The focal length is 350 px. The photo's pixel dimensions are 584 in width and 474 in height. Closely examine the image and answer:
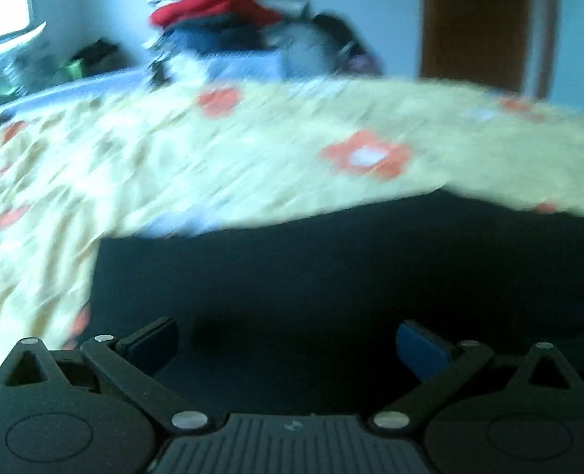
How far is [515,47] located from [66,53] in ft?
11.12

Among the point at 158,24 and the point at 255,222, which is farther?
the point at 158,24

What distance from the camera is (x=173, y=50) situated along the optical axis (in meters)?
1.51

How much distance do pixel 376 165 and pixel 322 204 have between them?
9.5cm

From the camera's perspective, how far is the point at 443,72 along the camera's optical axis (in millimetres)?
2094

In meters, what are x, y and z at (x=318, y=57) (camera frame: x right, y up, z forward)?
(0.146, 1.008, 1.742)

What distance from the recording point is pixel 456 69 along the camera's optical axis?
6.777ft

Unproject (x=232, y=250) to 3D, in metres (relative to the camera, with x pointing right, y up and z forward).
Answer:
(-0.037, -0.008, 0.214)

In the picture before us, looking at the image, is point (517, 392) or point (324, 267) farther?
point (324, 267)

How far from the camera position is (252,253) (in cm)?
21.1

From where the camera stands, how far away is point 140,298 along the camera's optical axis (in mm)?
189

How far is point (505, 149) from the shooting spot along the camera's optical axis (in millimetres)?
379

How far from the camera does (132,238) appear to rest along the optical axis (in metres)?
0.22

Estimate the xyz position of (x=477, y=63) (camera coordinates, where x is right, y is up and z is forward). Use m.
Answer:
(1.351, 1.266, 2.005)

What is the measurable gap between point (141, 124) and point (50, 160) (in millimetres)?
156

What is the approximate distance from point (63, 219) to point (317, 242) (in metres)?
0.25

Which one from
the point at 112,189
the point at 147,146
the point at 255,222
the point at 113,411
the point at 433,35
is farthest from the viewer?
the point at 433,35

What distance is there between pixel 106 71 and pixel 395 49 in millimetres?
2132

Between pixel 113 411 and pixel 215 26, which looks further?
pixel 215 26

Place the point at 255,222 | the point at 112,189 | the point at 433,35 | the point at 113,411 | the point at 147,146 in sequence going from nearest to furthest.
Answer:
the point at 113,411
the point at 255,222
the point at 112,189
the point at 147,146
the point at 433,35

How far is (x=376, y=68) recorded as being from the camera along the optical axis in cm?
207.0

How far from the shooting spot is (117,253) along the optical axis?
0.701ft

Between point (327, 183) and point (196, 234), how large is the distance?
0.14 meters
